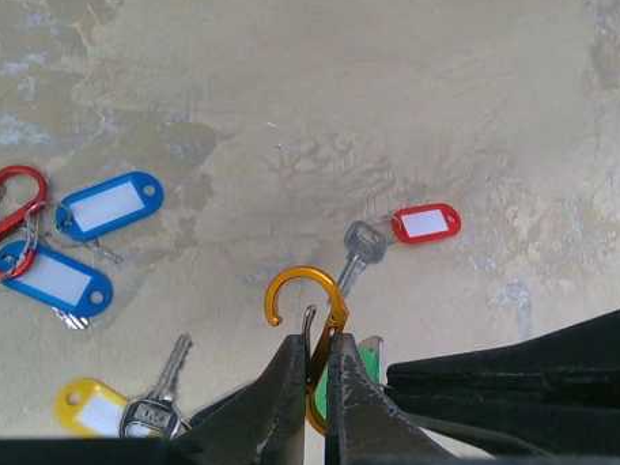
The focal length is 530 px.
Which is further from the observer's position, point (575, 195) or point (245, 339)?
point (575, 195)

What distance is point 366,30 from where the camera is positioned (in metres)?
0.331

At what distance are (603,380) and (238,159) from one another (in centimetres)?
22.2

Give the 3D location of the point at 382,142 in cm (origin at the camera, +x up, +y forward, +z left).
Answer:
(5.4, 31.7, -4.4)

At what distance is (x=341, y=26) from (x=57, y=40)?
15.6 cm

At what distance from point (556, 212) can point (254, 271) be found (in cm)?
21.7

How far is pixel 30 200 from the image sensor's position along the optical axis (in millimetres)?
246

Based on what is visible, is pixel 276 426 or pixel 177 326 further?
pixel 177 326

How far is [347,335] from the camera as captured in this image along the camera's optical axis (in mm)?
138

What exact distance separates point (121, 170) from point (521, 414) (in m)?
0.219

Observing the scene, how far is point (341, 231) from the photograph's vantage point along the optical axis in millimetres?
296

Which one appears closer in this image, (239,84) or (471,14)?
(239,84)

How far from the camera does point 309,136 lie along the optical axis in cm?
30.1

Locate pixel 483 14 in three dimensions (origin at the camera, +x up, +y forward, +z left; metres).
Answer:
(0.153, 0.369, -0.122)

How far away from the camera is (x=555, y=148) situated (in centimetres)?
36.6

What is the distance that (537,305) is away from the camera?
332 millimetres

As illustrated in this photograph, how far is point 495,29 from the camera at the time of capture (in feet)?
1.214

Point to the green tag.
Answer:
[366,356]
